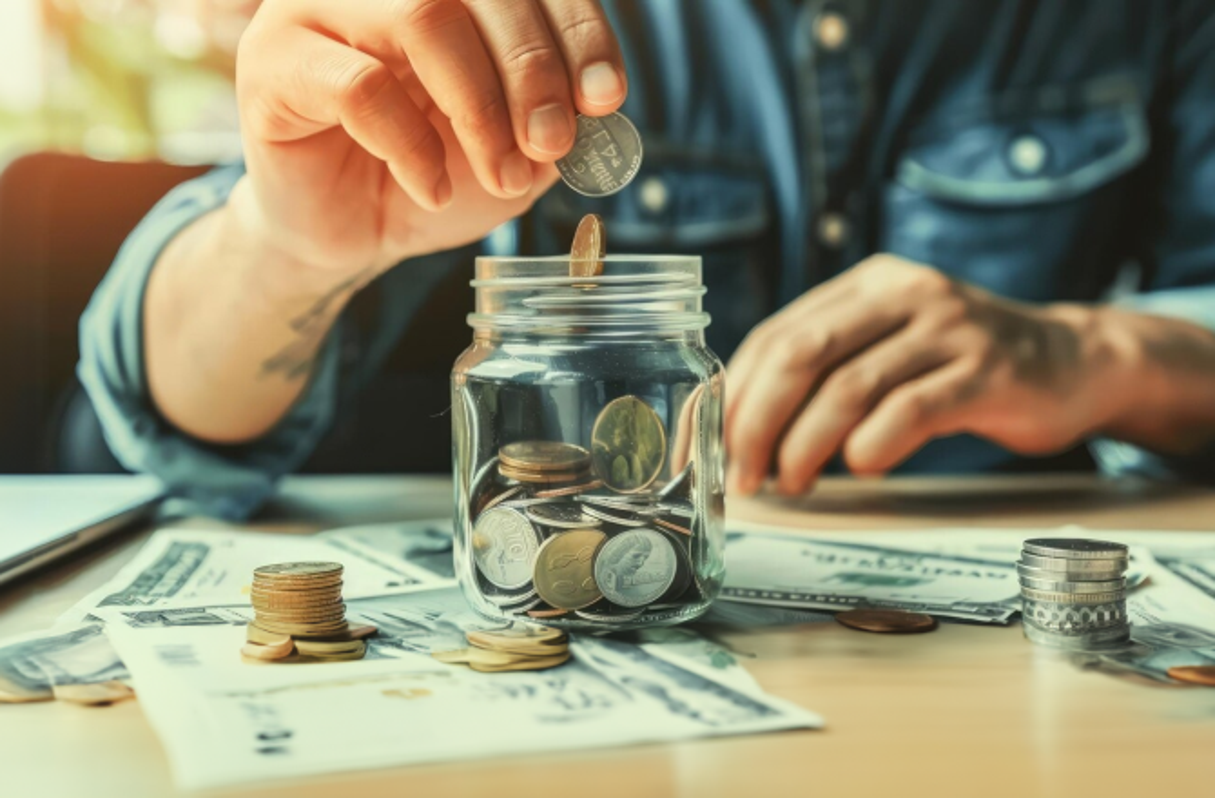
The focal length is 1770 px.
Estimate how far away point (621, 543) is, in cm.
41.6
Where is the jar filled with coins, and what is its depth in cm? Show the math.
Position in the image: (590, 443)
Opposite edges: (590, 218), (590, 628)
Size in the image = 628 - 218 = 410 px
True size: about 10.1 cm
Distance from the camera = focal length * true size / size in the image = 1770 * 10.1 / 410 = 43.6 cm
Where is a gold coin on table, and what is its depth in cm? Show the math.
Position in the image: (885, 621)
Opposite edges: (836, 617), (934, 624)
Size in the image = sqrt((934 - 836)^2 + (624 - 617)^2) = 98 px
True size: about 2.4 cm
Distance from the camera = focal length * true size / size in the image = 1770 * 2.4 / 98 = 43.3 cm
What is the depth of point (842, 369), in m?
0.618
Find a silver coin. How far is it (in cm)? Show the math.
Position in the image: (1069, 577)
Opposite edges: (1018, 575), (1125, 581)
Size in the image = sqrt((1125 - 1018)^2 + (581 - 575)^2) = 107 px
True size: about 2.6 cm
Distance from the camera = focal length * true size / size in the image = 1770 * 2.6 / 107 = 43.0 cm
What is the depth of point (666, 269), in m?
0.439
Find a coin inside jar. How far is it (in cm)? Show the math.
Position in the image: (628, 445)
Opposite edges: (628, 492), (630, 396)
Size in the image = sqrt((630 - 628)^2 + (492 - 396)^2) = 96 px
True size: about 2.4 cm
Distance from the camera = focal length * true size / size in the image = 1770 * 2.4 / 96 = 44.2 cm
